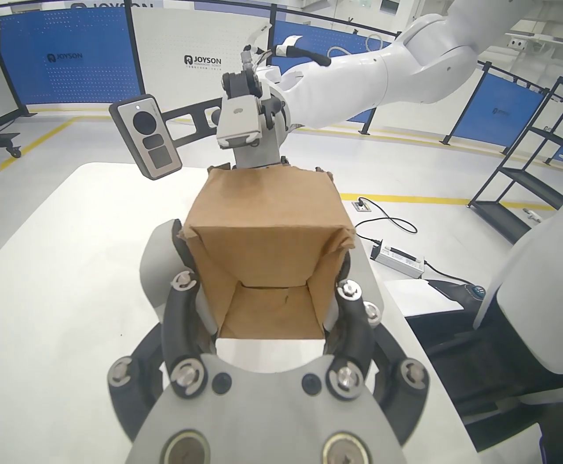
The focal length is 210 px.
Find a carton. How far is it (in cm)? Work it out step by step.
Location: (265, 212)
Opposite edges: (191, 251), (346, 251)
Size in pixels = 346 − 191 = 155 px
Real size ≈ 6.8 cm
Depth = focal length × real size / size in pixels = 210 × 6.8 / 155 = 9.2 cm
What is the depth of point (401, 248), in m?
1.332
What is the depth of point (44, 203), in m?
0.363
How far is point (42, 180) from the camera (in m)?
1.410
